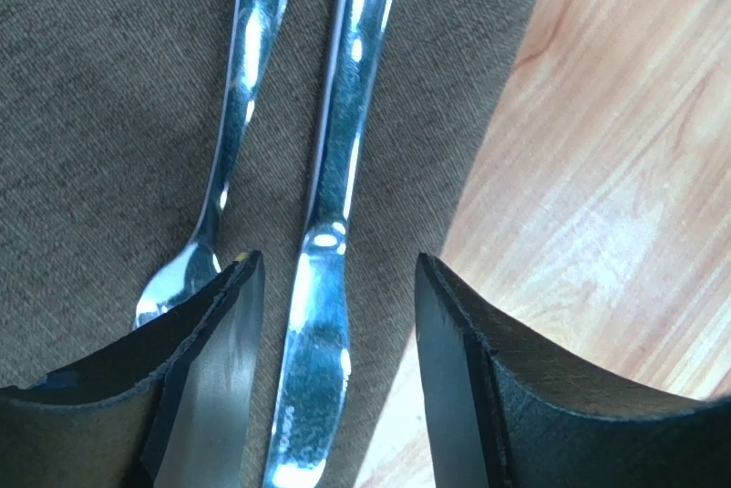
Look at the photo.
Would the gripper have to move left or right to meet the fork at x=244, y=65?
Left
am I lined up on the knife at x=353, y=92 to within 0.01 m
No
Find the distance between the knife at x=353, y=92 and the camera.
0.150 m
